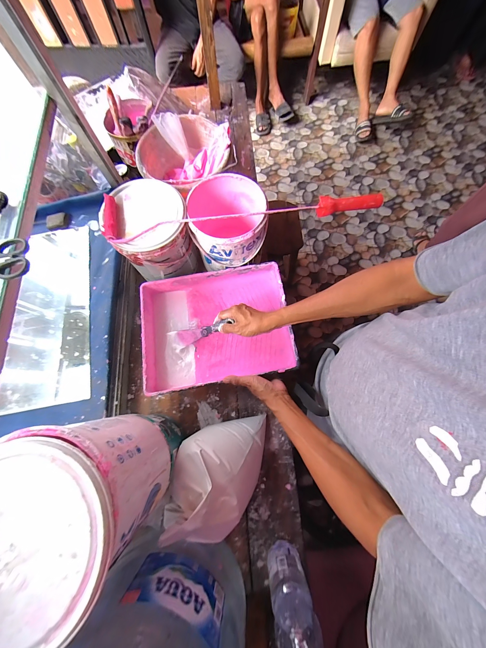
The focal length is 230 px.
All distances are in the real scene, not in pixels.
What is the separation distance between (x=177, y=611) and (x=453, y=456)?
38.1cm

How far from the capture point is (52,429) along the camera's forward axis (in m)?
0.248

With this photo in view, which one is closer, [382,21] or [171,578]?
[171,578]

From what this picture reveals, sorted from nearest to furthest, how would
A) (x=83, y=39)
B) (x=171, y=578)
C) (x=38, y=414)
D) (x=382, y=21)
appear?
(x=171, y=578) → (x=38, y=414) → (x=83, y=39) → (x=382, y=21)

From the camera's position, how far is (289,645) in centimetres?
30.9

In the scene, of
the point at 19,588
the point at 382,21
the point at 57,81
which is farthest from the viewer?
the point at 382,21

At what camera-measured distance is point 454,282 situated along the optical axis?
0.866 feet

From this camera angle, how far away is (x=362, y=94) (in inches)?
72.09

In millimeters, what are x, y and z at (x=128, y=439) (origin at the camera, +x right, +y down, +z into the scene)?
(-156, 158, 313)

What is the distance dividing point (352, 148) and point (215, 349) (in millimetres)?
2070

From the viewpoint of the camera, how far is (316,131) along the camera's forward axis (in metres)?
1.875

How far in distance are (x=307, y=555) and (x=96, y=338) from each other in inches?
50.42

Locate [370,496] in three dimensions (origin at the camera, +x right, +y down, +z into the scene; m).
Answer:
(0.163, 0.220, 0.293)

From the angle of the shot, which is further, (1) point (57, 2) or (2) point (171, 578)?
(1) point (57, 2)

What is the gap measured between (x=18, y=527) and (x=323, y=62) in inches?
108.14

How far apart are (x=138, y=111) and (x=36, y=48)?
14.34 inches

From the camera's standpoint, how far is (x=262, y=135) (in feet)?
5.973

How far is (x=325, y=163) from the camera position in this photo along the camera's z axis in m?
1.735

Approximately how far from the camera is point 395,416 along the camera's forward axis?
239 millimetres

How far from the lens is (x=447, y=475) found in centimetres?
17.3

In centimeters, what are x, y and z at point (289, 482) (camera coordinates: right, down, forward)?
(10.7, 36.8, 53.2)

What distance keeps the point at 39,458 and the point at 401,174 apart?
2.389 m

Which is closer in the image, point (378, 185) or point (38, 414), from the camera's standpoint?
point (38, 414)
